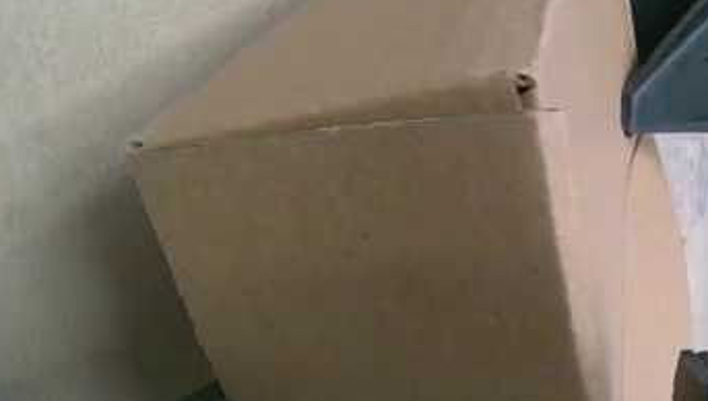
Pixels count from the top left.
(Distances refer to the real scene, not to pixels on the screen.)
Between point (700, 67) and point (151, 368), the distance is 0.177 metres.
Point (151, 368) sits 0.169 metres from the camera.
From point (34, 27) to point (211, 335) it is 0.065 metres.
Comparing point (259, 313) with point (34, 27), the object at greater depth is point (34, 27).
From the lens, point (700, 67) is about 0.253 metres away.
Comparing point (694, 32) and point (351, 174), the smaller distance from the camera belongs to point (351, 174).
The camera sees point (211, 335) at a depth of 0.121 metres.
The distance of point (259, 313) from point (351, 174) is about 0.024 metres.
